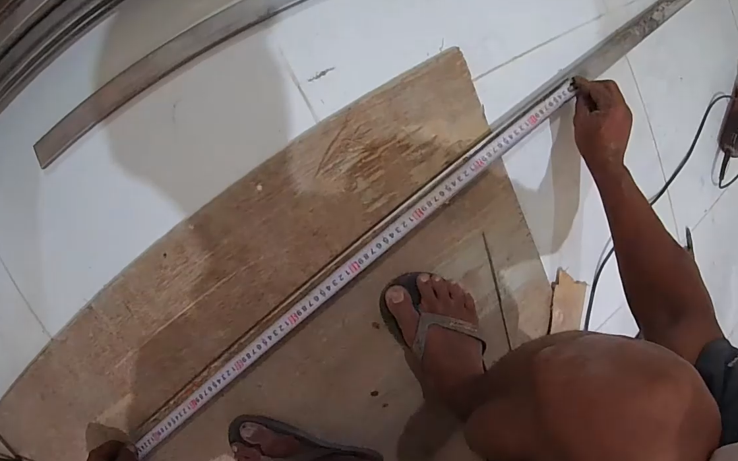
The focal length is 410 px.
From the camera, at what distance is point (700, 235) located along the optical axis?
676 millimetres

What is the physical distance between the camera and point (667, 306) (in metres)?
0.325

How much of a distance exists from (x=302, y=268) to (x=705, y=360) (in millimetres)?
434

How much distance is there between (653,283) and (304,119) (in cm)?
43.7

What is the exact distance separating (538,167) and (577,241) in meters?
0.150

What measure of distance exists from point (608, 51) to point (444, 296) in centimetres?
46.4

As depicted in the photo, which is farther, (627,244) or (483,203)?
(483,203)

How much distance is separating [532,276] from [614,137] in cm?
24.5

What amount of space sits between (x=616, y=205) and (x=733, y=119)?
0.588 meters

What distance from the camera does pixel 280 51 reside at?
0.438 m

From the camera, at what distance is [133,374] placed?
0.467 m

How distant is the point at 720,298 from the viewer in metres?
0.780

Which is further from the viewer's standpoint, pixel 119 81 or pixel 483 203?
pixel 483 203

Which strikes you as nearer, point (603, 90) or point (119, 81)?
point (119, 81)

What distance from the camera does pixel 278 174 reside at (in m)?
0.461

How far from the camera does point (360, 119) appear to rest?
46.8 cm

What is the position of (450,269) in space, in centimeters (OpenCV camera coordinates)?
(11.0, 5.3, 53.9)

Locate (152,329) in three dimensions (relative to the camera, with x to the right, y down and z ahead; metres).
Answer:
(-0.287, 0.129, 0.466)

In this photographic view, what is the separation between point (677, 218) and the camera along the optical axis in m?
0.647

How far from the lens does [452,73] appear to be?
0.477 m

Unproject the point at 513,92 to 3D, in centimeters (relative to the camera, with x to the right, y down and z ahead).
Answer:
(19.5, -19.1, 51.2)
